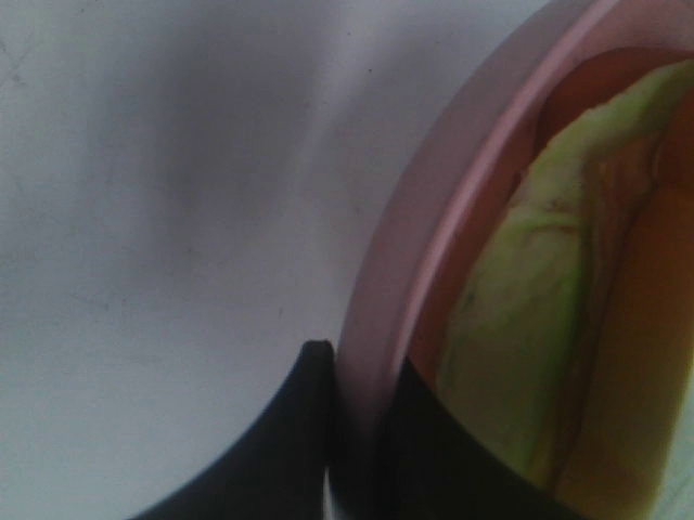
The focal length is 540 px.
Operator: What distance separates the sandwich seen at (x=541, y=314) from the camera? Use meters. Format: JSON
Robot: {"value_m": 0.119}
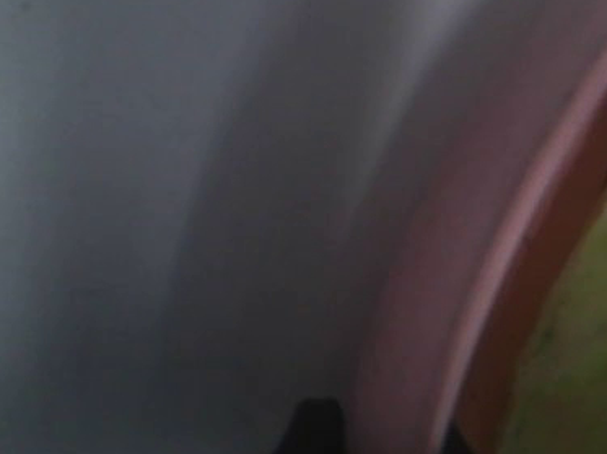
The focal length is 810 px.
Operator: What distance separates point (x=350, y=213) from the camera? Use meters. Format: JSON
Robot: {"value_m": 0.132}
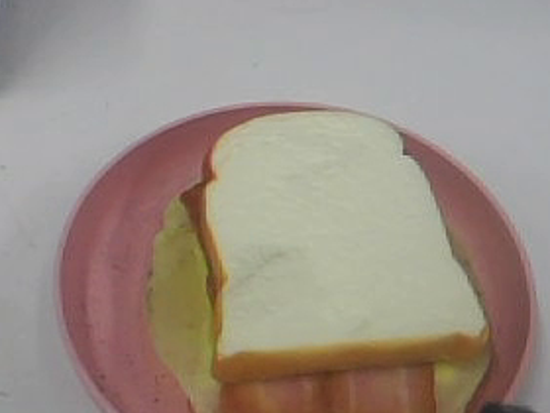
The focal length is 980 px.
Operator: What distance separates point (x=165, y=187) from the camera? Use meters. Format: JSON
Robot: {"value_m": 0.475}
